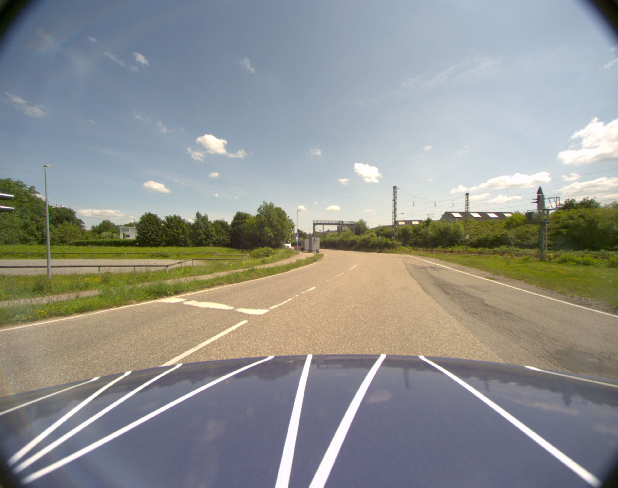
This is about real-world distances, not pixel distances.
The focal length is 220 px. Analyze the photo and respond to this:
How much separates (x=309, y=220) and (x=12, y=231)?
74.6 m

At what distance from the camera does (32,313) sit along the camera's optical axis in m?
4.91

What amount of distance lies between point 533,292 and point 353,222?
2884 inches

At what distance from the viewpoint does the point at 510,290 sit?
7.94 meters

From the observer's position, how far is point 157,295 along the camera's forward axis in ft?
22.2

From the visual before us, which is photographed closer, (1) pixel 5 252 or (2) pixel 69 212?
(1) pixel 5 252

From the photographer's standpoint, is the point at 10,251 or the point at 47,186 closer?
the point at 47,186

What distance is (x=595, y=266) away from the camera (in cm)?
1513

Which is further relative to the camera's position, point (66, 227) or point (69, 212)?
point (69, 212)

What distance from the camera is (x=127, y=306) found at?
6.04 metres

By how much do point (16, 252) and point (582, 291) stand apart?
5569 centimetres

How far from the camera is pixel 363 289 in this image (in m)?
8.07

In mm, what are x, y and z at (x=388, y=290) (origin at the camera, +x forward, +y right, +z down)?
(7894, 2868, 1594)

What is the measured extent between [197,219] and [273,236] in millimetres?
30716

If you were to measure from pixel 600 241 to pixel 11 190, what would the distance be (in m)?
117

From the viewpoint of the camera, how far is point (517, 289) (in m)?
8.10

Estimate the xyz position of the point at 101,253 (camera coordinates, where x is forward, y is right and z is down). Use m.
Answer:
(32.30, -31.00, 1.00)

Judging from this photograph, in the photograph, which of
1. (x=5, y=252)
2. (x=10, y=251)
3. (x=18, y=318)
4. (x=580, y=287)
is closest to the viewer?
(x=18, y=318)

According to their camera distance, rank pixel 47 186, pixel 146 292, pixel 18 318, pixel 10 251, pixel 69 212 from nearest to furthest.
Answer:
pixel 18 318
pixel 146 292
pixel 47 186
pixel 10 251
pixel 69 212

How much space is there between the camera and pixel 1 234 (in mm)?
48673

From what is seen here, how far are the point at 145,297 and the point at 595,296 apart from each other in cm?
1392

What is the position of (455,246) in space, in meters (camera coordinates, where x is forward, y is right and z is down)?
(43.77, 29.41, 0.07)

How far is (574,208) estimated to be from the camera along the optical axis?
37.6 metres
